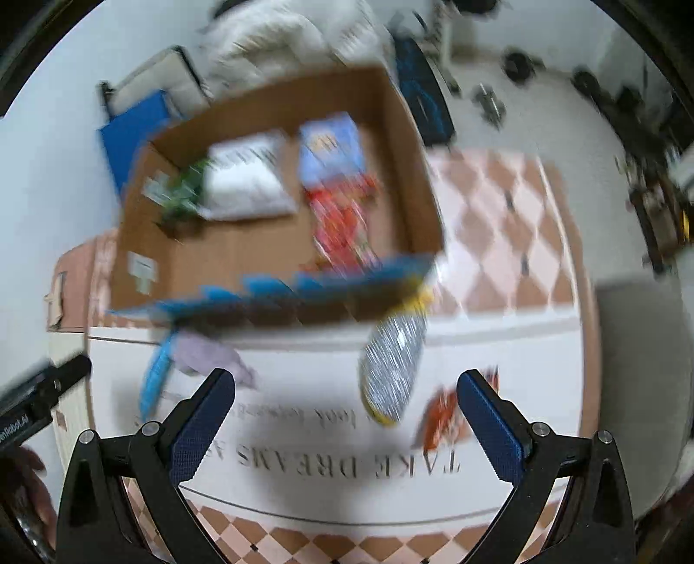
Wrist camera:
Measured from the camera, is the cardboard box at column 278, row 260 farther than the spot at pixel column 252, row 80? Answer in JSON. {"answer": false}
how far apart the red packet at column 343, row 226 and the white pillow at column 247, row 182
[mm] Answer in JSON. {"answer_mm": 124}
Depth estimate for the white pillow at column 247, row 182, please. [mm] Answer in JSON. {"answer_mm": 267}
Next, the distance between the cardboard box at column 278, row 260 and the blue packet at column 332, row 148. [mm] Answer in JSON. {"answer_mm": 140}
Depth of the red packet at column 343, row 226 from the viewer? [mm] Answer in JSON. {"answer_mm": 252}
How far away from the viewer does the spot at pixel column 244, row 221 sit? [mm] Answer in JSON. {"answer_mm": 306}
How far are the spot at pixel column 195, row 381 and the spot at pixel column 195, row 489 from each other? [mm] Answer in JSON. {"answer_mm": 171}
